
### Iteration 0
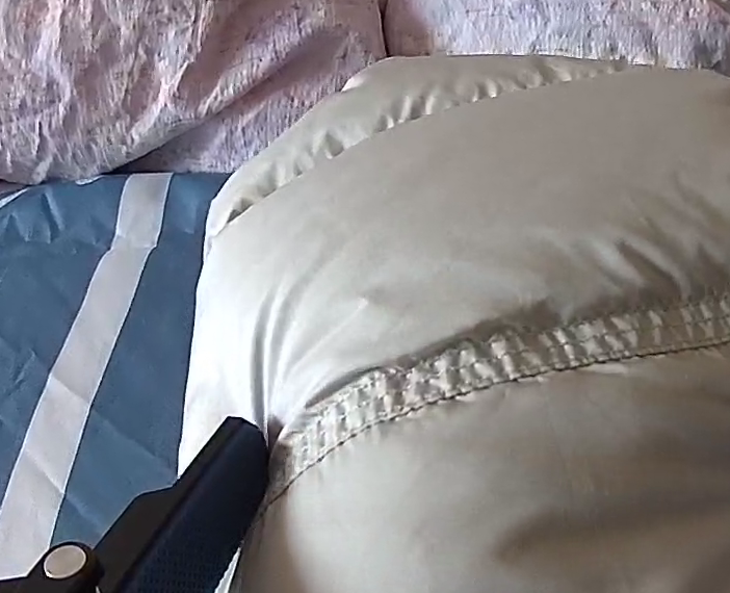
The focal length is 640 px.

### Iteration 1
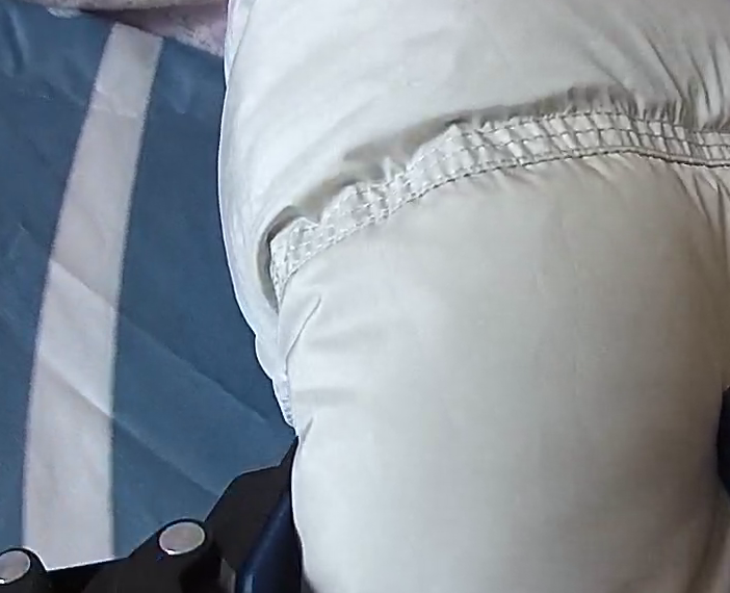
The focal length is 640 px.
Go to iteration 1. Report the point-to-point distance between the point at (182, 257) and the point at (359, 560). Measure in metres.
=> 0.184 m.
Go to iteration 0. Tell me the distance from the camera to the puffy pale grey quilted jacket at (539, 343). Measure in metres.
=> 0.102 m.
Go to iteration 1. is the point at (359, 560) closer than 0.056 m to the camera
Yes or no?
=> No.
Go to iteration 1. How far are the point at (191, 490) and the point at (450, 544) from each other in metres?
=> 0.135 m.
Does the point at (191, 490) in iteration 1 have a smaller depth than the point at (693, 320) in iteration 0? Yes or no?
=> No.
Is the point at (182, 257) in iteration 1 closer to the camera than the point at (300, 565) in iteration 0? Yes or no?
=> No.
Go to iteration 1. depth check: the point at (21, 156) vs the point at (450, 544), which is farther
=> The point at (21, 156).
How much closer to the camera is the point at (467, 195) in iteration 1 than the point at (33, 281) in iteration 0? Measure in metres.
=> 0.205 m.
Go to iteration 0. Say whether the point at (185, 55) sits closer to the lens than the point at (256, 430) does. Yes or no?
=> No.
